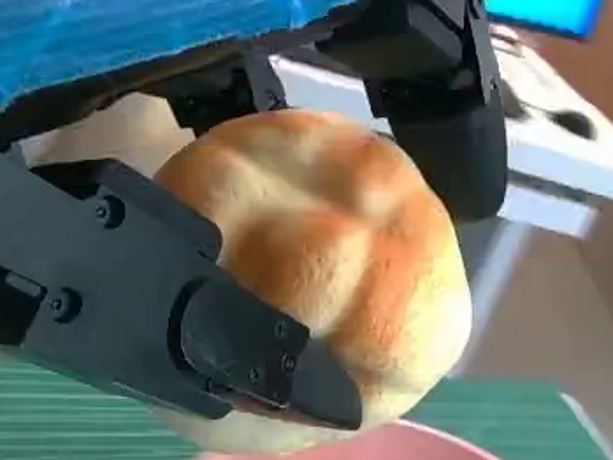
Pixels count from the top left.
pixel (380, 227) z-depth: 13.8 cm.
3D dist pixel (301, 186) to pixel (380, 227): 1.8 cm.
pixel (301, 186) distance to camera: 13.9 cm.
pixel (336, 295) depth estimate: 13.2 cm.
distance to pixel (562, 316) minus distance to pixel (538, 30): 114.3 cm.
farthest of pixel (522, 201) and pixel (380, 339): Pixel (522, 201).
spatial distance pixel (380, 339) to pixel (336, 295): 1.4 cm.
